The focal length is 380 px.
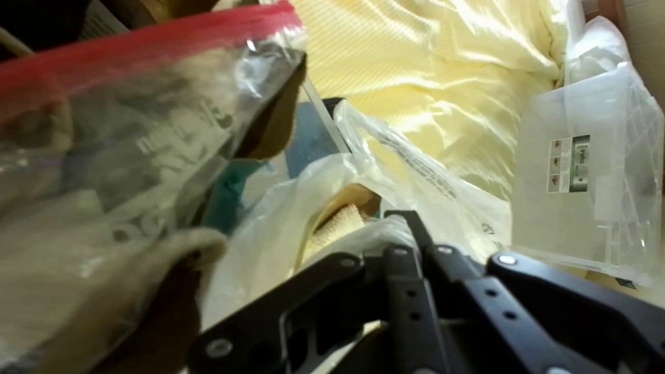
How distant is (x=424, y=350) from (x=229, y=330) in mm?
45

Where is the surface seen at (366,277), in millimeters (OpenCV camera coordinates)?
(10, 28, 122)

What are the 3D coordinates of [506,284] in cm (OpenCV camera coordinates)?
(5.2, 2.9, 11.6)

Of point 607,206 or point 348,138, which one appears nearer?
point 348,138

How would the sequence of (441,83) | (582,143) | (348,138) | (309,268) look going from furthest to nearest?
1. (582,143)
2. (441,83)
3. (348,138)
4. (309,268)

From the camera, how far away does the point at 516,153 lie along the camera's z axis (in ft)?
3.362

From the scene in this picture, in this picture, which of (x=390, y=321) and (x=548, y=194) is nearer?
(x=390, y=321)

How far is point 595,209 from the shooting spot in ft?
2.891

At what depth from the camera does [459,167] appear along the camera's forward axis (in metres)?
0.862

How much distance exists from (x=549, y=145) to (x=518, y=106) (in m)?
0.133

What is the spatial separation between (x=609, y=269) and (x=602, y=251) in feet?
0.127

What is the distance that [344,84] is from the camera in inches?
23.91

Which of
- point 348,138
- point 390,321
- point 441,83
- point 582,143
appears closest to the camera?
point 390,321

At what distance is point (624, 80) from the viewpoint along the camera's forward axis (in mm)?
937

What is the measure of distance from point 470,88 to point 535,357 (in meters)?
0.868

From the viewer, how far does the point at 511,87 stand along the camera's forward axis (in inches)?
38.26

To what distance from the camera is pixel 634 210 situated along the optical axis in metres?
0.891

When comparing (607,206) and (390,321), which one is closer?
(390,321)

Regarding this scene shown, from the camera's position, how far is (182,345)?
14.7 centimetres

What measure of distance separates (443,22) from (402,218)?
722 mm

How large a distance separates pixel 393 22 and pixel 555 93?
2.051ft

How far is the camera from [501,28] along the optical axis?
2.915ft

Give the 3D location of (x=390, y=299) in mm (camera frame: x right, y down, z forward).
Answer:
(14, 28, 96)
